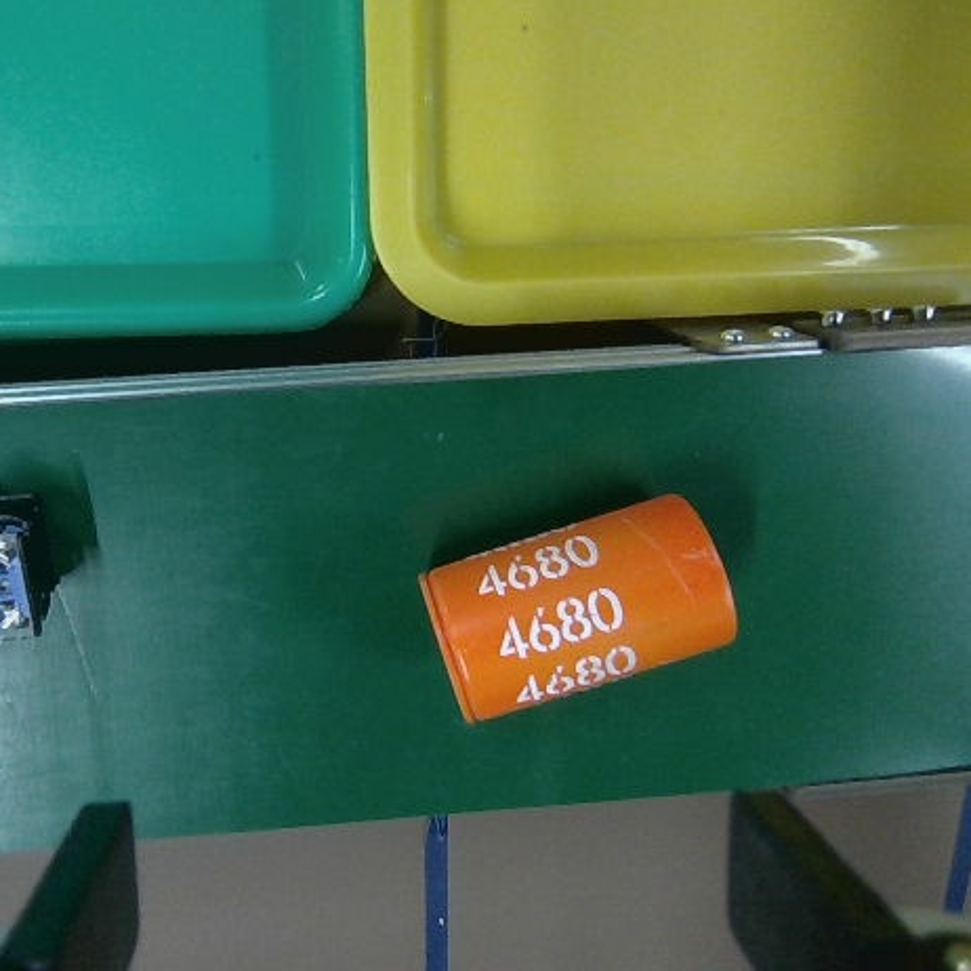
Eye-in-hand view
the orange cylinder near (574, 608) lateral offset from jaws = Right: 4.9 centimeters.
fingertip advance needed to reach the orange cylinder near (574, 608) = 11.1 centimeters.
